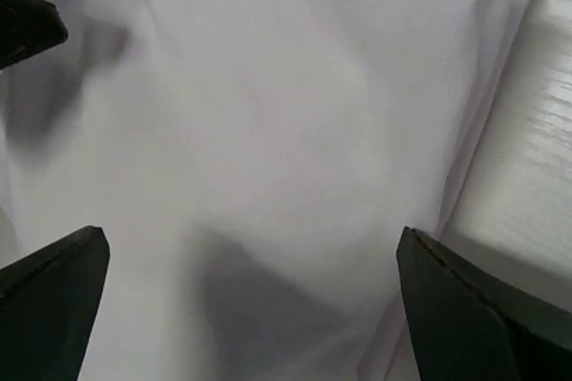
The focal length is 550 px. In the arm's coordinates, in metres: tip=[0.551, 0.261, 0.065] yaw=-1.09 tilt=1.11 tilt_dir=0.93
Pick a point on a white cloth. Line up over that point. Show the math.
White cloth: at (263, 116)
Going straight down, the gripper lands at: (306, 236)
Error right in the image: about -0.019 m
Error up in the image: about 0.039 m
Image right, in the arm's axes = (cos(yaw), sin(yaw)) = (cos(-1.09), sin(-1.09)) = (0.462, -0.887)
Image up, in the arm's axes = (-sin(yaw), cos(yaw)) = (0.887, 0.462)
Move = error right * image right + error up * image up = -0.019 * (0.462, -0.887) + 0.039 * (0.887, 0.462) = (0.026, 0.035) m
New position = tip + move = (0.551, 0.261) + (0.026, 0.035) = (0.577, 0.296) m
Distance to move = sqrt(0.026^2 + 0.035^2) = 0.044 m
Lined up before the move (within 0.02 m)? 0.044 >= 0.02, so no
